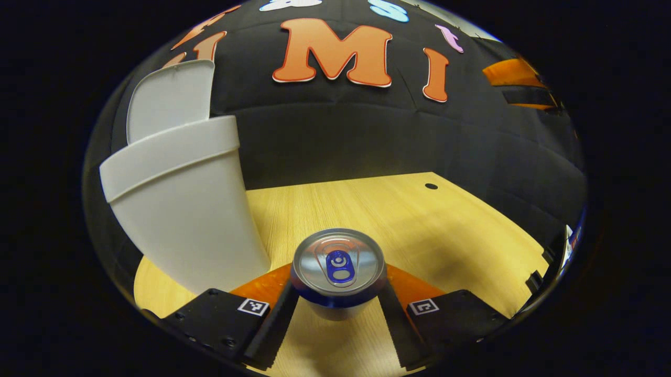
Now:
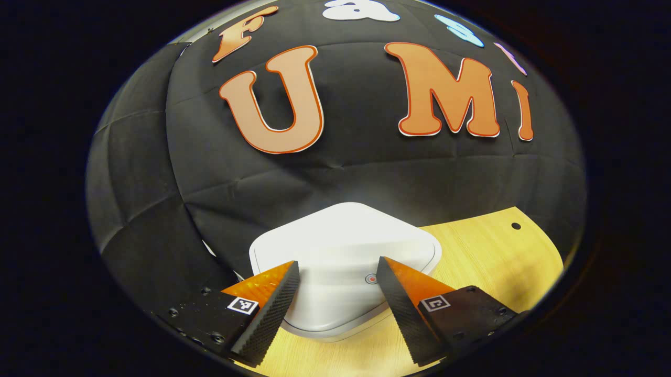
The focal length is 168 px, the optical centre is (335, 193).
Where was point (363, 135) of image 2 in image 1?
[243, 86]
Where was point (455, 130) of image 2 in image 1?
[331, 77]
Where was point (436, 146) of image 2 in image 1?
[314, 92]
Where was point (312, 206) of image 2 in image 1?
hidden
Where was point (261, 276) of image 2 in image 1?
on the gripper
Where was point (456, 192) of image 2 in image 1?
[344, 141]
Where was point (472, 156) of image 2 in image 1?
[358, 103]
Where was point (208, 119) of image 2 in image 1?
out of view
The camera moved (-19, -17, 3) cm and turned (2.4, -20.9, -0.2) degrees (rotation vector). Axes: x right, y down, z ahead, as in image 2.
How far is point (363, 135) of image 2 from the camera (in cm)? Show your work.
Same point in image 1: (243, 86)
Lens distortion: too large to triangulate
Estimated depth ≈ 38.4 cm
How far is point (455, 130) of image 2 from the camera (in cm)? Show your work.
Same point in image 1: (331, 77)
Lens distortion: too large to triangulate
Estimated depth ≈ 33.5 cm
